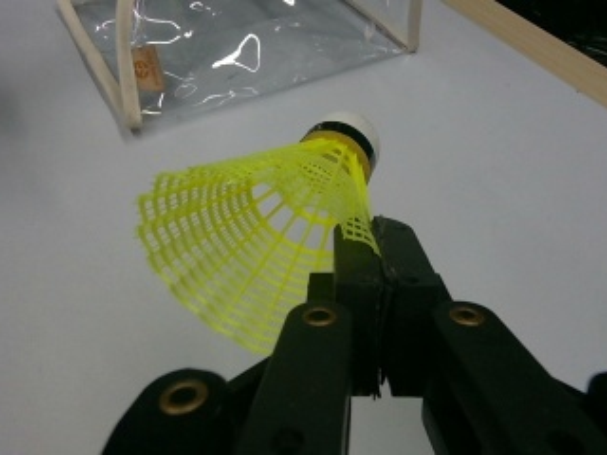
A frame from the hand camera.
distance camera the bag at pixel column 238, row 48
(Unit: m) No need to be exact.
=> 0.35 m
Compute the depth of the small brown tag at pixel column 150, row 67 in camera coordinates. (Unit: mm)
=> 293 mm
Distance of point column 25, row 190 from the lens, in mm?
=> 260 mm
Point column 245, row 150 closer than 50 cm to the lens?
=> yes
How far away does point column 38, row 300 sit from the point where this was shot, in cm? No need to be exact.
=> 22 cm
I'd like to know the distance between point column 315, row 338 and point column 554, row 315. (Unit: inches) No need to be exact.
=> 8 in
